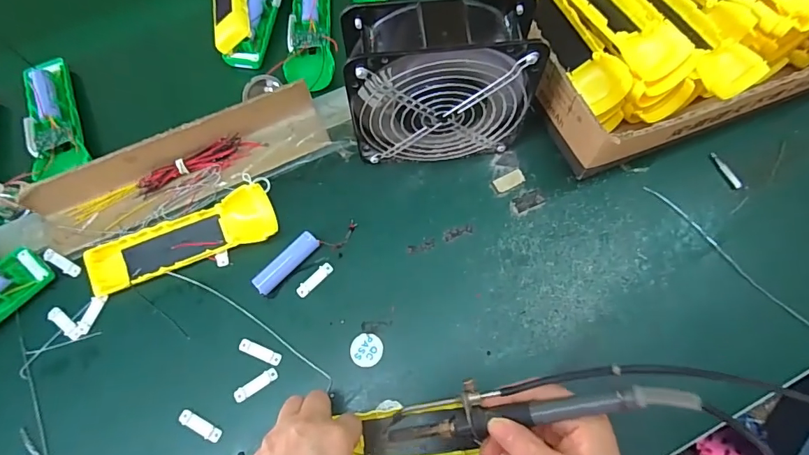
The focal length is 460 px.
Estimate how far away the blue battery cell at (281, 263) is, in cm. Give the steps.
Opposite edges: (257, 289), (314, 236)
Real size ≈ 7.0 cm
Size in the image = √((314 - 257)² + (289 - 236)²) = 78 px
Depth = focal length · real size / size in the image = 460 · 7.0 / 78 = 41.3 cm
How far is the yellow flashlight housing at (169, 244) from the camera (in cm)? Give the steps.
Opposite edges: (86, 272), (273, 206)
Real size ≈ 17.7 cm
Size in the image = √((273 - 86)² + (272 - 206)²) = 198 px
Depth = focal length · real size / size in the image = 460 · 17.7 / 198 = 41.1 cm
